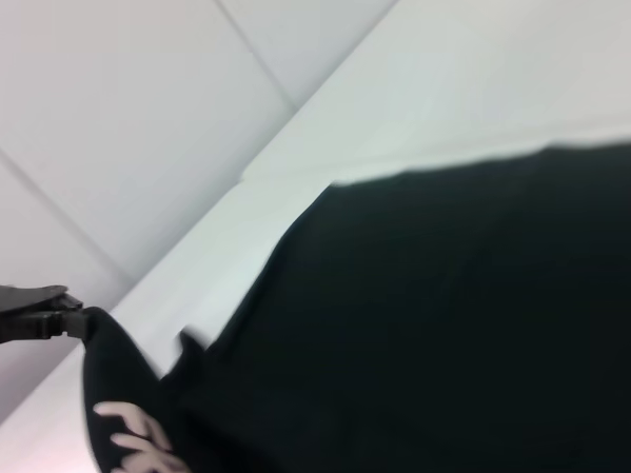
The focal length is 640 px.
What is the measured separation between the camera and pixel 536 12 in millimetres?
735

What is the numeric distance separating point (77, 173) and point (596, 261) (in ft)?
2.42

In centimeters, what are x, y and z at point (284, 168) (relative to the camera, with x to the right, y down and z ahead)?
(-4.3, -9.6, 89.4)

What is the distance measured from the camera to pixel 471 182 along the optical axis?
54.4 cm

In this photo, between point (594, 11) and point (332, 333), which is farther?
point (594, 11)

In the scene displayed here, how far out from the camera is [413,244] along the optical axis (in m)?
0.52

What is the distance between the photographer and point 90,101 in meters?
0.91

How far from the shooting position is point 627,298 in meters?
0.35

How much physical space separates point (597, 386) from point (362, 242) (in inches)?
11.13

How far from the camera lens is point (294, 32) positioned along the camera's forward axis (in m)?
1.08

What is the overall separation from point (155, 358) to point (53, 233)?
1.085ft

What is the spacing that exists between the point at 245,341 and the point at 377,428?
20.9 cm

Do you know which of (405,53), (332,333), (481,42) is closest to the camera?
(332,333)

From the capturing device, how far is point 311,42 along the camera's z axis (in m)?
1.10

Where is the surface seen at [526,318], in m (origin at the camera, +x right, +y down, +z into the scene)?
(0.127, 0.050, 0.385)

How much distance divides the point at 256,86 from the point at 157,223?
0.906 feet

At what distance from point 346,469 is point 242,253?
406 mm

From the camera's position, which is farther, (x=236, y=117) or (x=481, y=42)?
(x=236, y=117)

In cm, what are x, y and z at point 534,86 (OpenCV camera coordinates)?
(20.8, -14.2, 60.7)

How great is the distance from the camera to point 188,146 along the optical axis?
99.4cm

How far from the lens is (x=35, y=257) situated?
2.936ft

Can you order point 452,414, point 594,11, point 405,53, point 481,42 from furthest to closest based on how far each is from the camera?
point 405,53 → point 481,42 → point 594,11 → point 452,414

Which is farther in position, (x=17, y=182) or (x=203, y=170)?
(x=203, y=170)
